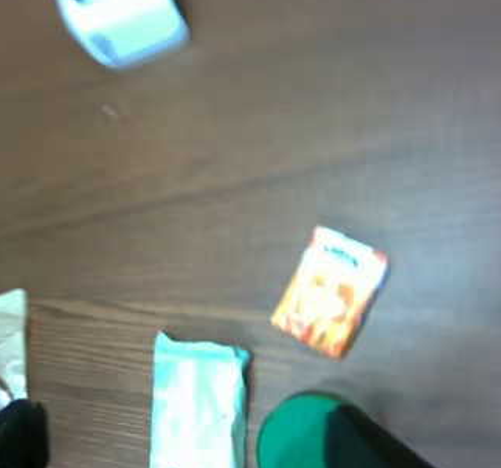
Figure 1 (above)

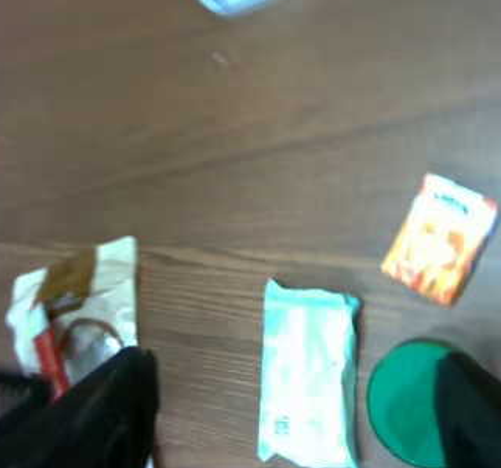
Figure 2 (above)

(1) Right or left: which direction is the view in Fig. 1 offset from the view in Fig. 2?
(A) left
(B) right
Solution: (B) right
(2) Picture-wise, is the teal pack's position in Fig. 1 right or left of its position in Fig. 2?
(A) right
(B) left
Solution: (B) left
